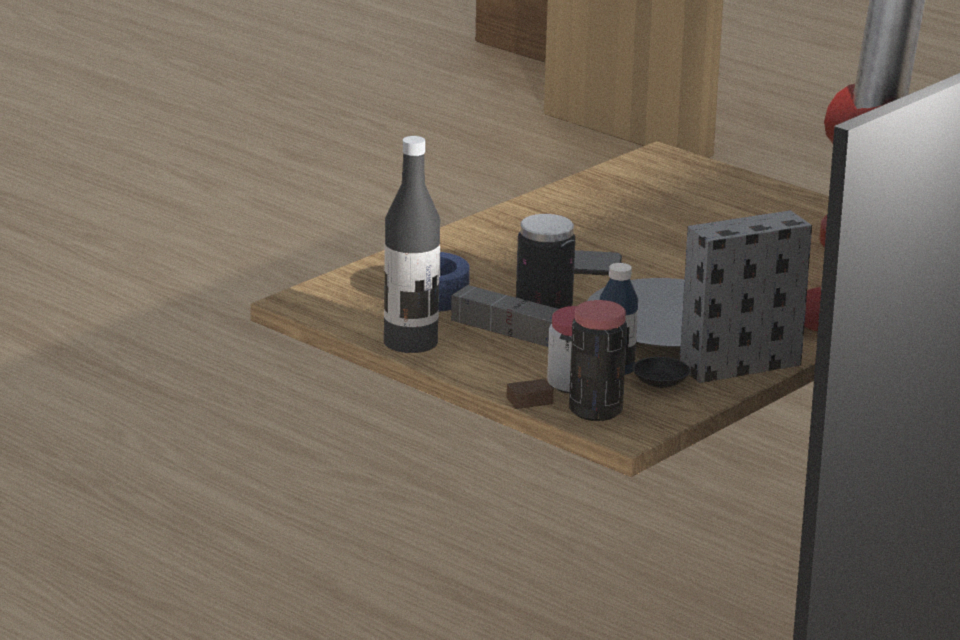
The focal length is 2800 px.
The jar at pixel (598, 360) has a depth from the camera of three hundred sixty-six centimetres.
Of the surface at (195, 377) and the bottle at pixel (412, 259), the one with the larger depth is the surface at (195, 377).
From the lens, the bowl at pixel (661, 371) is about three hundred eighty-four centimetres away.
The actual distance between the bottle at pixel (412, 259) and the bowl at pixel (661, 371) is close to thirty-seven centimetres.
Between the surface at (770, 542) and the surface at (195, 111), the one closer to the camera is the surface at (770, 542).
